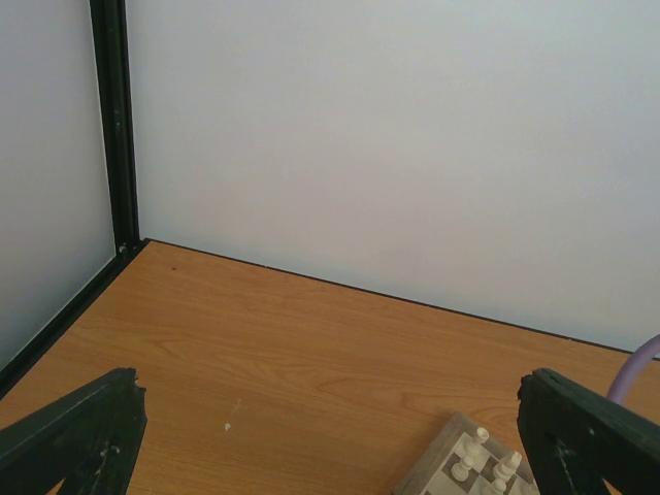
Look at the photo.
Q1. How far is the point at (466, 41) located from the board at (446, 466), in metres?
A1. It's about 0.480 metres.

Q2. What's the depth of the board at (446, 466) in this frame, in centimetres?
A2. Roughly 41.2 centimetres.

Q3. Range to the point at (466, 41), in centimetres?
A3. The point at (466, 41) sits about 48.0 centimetres away.

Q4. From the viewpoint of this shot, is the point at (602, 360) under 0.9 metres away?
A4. yep

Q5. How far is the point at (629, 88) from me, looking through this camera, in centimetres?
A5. It's about 48.7 centimetres away.

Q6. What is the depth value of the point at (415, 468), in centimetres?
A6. About 40.3 centimetres.

